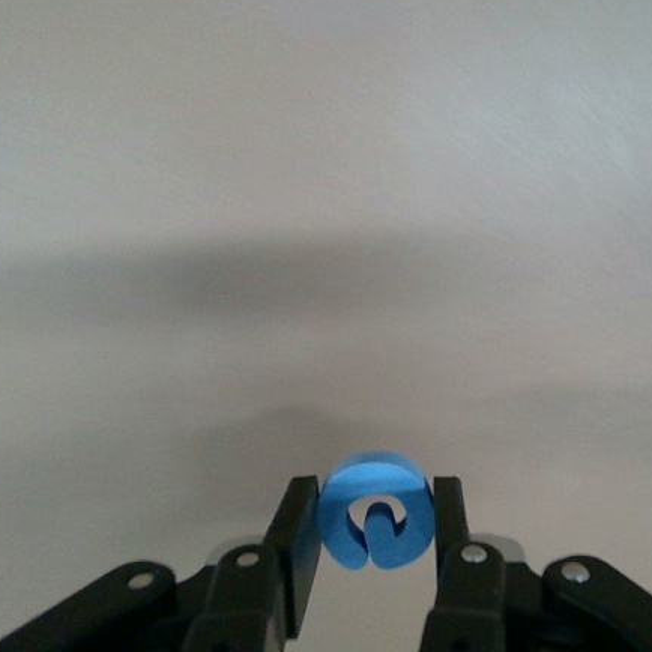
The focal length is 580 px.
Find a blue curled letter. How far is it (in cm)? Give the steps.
Location: (391, 543)
Endpoints: (376, 452), (376, 564)
Span in pixels = 564 - 452 = 112 px
Actual span ≈ 3.0 cm
Depth = focal length × actual span / span in pixels = 580 × 3.0 / 112 = 15.5 cm
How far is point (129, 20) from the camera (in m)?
0.205
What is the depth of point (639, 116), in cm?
20.9
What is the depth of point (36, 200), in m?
0.216
